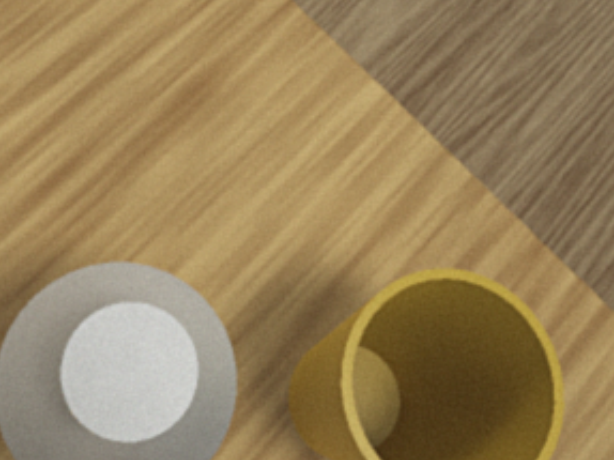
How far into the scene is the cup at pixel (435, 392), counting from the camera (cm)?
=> The depth is 33.3 centimeters.
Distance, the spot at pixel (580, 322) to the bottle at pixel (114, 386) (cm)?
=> Roughly 25.1 centimeters.
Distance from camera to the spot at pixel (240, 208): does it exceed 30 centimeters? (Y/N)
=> Y.
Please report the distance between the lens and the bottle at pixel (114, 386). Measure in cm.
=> About 19.6 centimeters from the camera.
